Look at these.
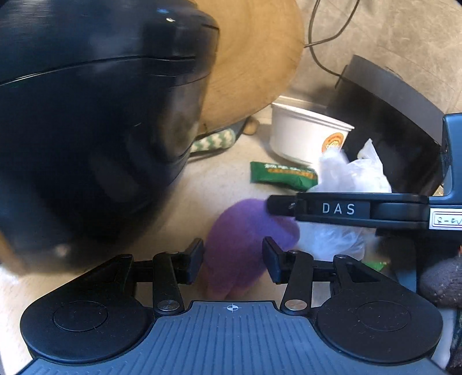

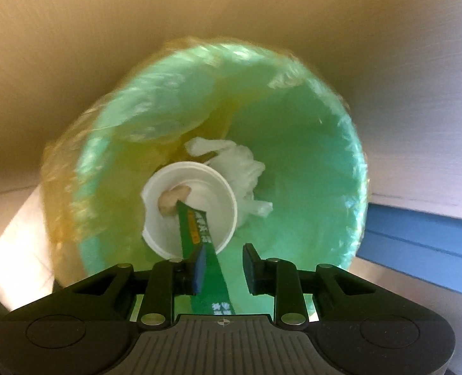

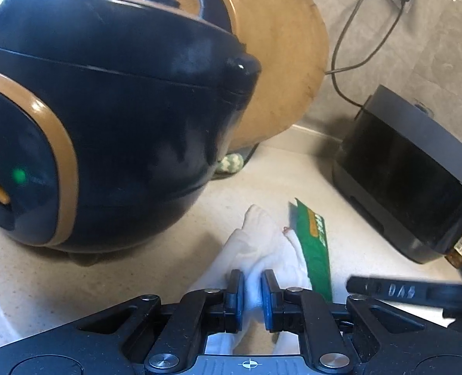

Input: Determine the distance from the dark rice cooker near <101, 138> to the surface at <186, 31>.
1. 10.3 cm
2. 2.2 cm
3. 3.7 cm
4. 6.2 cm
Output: 4
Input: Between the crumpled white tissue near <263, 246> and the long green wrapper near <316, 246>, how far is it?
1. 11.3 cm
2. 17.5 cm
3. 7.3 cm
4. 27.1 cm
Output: 2
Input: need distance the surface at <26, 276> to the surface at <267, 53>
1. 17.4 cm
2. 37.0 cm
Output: 2
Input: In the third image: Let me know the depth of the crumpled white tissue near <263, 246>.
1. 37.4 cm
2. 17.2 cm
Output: 2
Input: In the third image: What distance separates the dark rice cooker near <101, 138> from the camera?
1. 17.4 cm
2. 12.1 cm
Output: 2
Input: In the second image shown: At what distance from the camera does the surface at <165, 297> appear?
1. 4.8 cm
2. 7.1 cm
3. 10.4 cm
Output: 2
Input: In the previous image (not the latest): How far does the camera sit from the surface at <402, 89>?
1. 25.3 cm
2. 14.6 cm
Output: 2
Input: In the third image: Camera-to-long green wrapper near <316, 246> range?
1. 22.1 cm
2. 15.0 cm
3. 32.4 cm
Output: 3
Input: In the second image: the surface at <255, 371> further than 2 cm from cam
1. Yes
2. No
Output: 1
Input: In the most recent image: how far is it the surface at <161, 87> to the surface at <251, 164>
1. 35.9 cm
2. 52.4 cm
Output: 1
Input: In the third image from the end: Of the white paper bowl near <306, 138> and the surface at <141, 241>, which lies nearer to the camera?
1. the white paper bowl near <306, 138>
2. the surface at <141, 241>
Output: 2
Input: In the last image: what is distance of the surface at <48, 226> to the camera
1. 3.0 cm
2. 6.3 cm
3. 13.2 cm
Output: 3
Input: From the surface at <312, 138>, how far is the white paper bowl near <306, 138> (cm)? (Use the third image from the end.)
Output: 0.9 cm
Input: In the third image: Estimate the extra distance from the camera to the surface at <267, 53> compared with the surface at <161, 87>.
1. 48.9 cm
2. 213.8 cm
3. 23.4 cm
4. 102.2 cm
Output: 3
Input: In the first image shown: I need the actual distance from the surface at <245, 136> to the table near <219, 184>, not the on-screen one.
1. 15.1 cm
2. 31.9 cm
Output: 1
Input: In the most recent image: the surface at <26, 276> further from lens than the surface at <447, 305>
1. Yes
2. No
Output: 1
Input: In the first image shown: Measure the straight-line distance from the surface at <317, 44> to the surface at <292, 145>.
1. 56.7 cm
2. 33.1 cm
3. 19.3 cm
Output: 2
